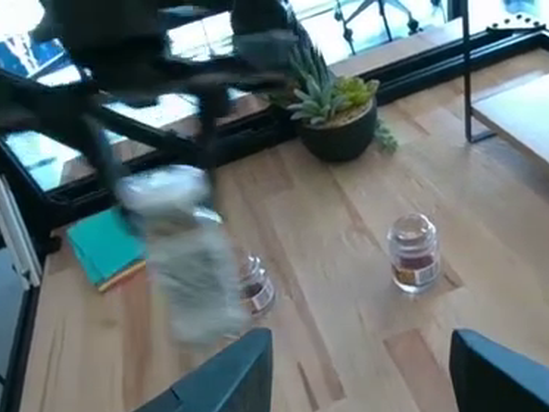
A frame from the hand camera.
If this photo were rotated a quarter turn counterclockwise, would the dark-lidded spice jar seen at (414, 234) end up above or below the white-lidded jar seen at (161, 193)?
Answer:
above
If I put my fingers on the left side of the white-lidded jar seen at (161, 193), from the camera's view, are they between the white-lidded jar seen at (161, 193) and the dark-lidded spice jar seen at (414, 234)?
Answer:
no
